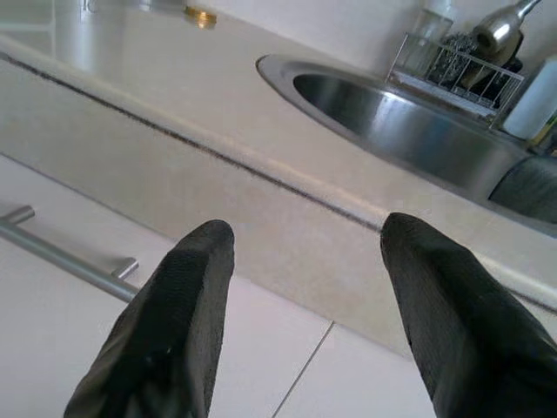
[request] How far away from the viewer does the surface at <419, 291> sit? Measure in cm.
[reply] About 7.9cm.
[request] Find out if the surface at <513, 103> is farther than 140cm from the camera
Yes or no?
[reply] No
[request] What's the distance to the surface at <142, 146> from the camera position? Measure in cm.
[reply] Close to 19.5cm.
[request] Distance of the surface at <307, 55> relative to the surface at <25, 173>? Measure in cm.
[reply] They're about 47.2cm apart.
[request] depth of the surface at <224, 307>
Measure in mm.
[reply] Close to 88mm.
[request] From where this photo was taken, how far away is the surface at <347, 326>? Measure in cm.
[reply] It's about 21.0cm away.
